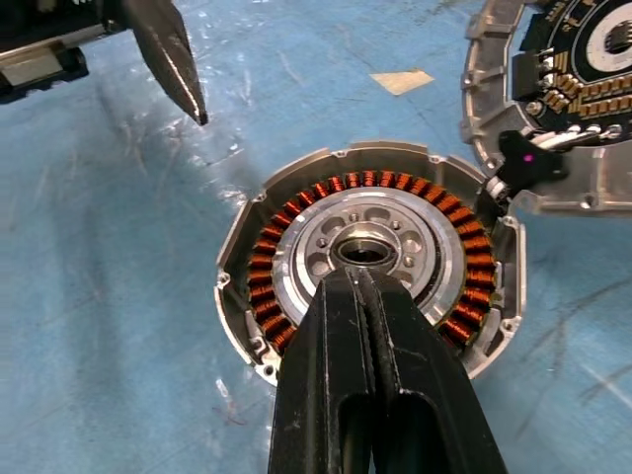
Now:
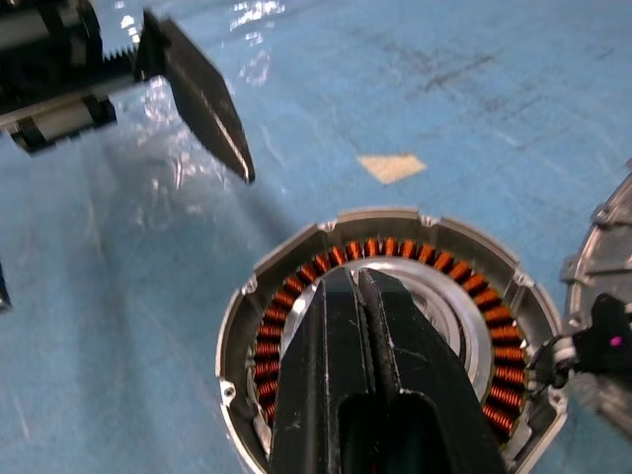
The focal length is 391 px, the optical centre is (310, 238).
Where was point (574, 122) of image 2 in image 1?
hidden
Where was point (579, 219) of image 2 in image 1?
hidden
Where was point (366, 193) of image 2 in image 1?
[379, 103]
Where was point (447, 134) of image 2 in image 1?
[454, 51]
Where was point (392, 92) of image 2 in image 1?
[402, 17]
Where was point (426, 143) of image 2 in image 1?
[434, 59]
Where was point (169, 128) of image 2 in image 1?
hidden
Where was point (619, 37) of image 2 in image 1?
out of view
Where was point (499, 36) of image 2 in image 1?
out of view
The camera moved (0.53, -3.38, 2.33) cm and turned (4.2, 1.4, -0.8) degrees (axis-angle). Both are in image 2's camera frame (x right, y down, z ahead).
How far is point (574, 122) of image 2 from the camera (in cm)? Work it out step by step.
Same point in image 1: hidden, so can't triangulate
Depth by eye: about 19.0 cm
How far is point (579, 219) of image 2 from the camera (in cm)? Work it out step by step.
Same point in image 1: hidden, so can't triangulate
Depth by eye: about 15.5 cm
